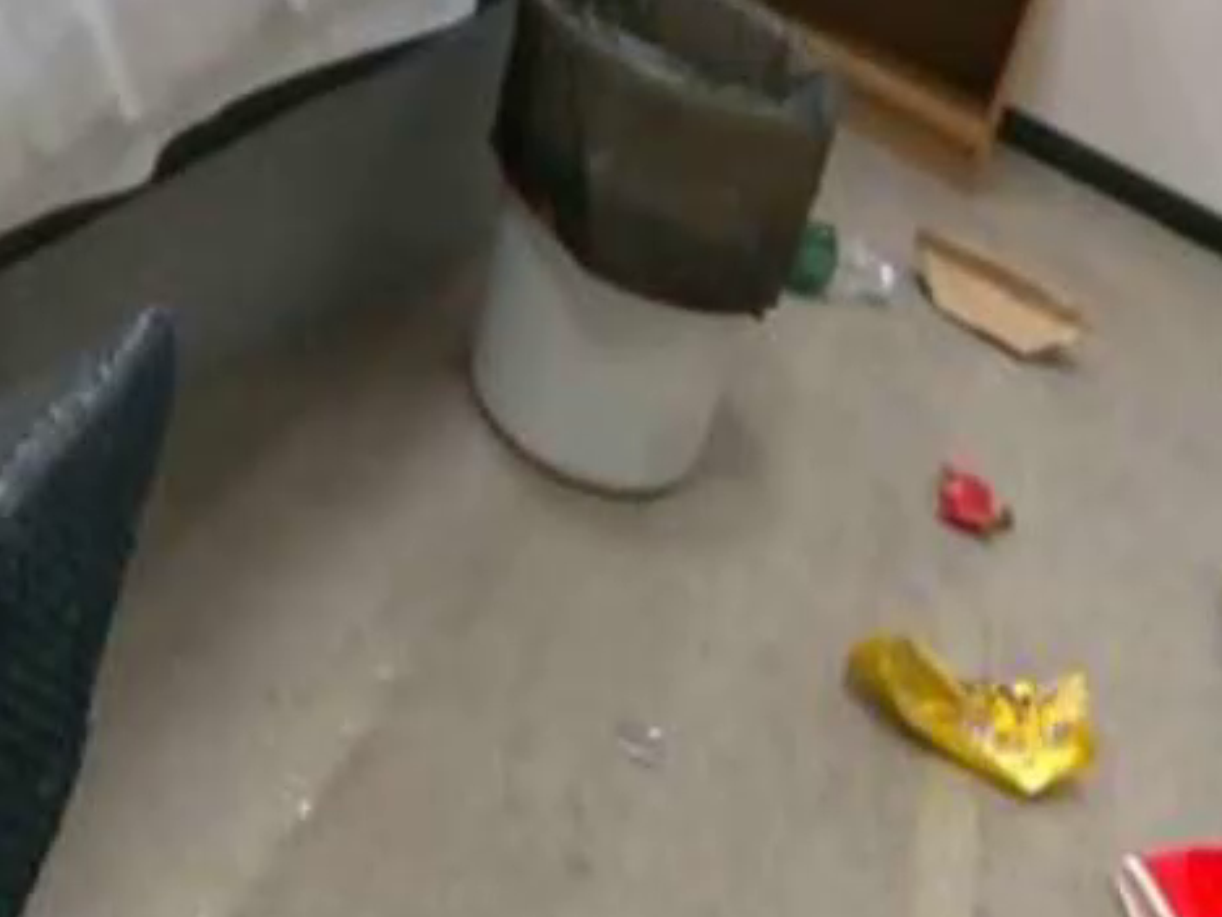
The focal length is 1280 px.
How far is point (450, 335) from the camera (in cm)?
104.8
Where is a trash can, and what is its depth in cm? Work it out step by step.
Pixel: (664, 124)
Endpoints: (507, 198), (795, 249)
Size in the image = √((795 − 507)² + (249 − 198)²) = 292 px
Real size ≈ 20.7 cm
Depth = focal length × real size ÷ size in the image = 1280 × 20.7 ÷ 292 = 90.7 cm
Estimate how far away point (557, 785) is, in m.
0.730
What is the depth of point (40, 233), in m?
0.608
